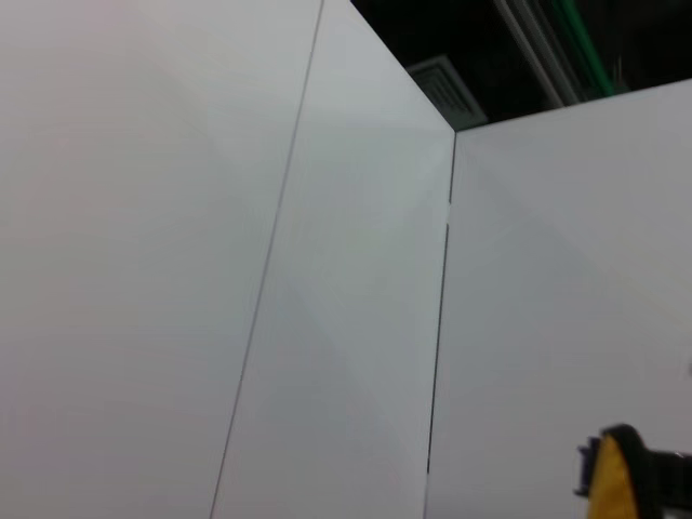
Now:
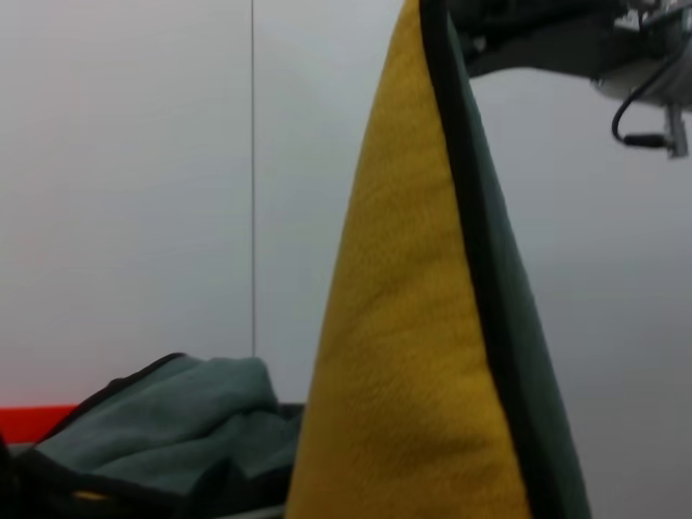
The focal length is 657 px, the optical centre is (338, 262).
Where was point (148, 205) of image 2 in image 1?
[136, 406]
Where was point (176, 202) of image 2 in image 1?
[162, 406]
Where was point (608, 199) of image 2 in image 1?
[567, 465]
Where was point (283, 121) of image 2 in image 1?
[277, 339]
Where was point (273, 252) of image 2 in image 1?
[241, 467]
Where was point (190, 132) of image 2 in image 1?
[192, 340]
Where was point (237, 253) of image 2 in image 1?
[207, 464]
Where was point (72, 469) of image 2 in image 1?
out of view
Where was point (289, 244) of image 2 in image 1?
[258, 461]
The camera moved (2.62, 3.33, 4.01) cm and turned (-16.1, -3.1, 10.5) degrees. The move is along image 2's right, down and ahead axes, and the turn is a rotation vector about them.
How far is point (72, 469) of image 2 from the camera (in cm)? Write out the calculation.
In image 1: out of view, so can't triangulate
Depth ~ 29.7 cm
